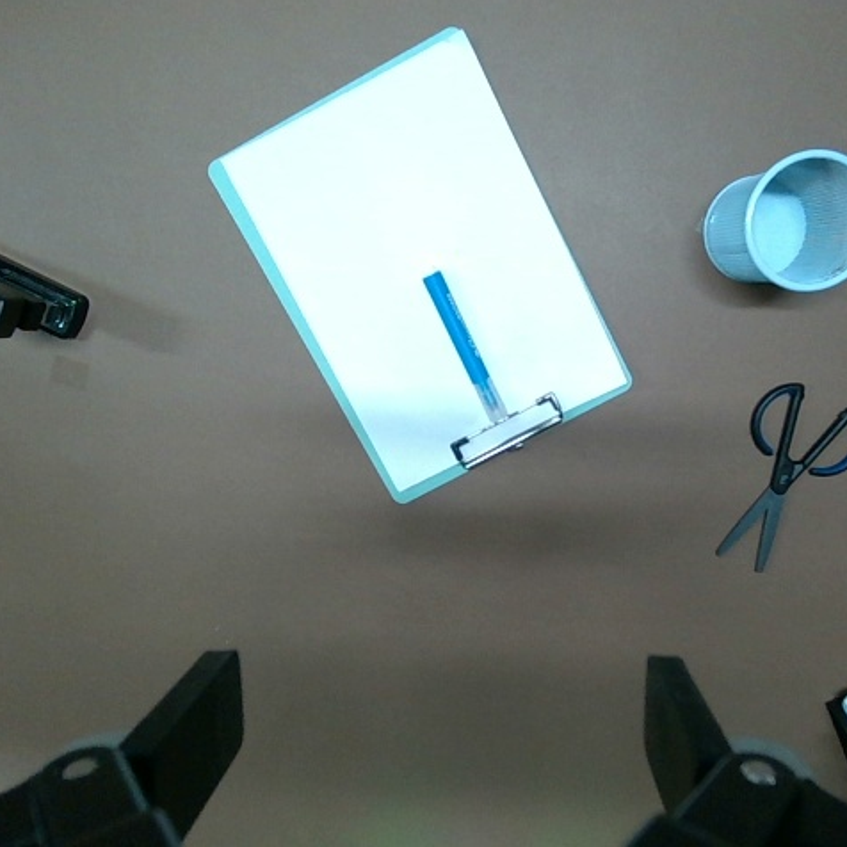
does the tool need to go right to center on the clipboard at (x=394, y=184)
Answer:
No
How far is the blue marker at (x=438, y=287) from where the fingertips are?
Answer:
41.1cm
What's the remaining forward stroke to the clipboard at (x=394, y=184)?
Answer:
39.4cm
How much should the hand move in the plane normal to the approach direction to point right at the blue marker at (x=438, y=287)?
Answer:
3.0cm to the left; 12.1cm up
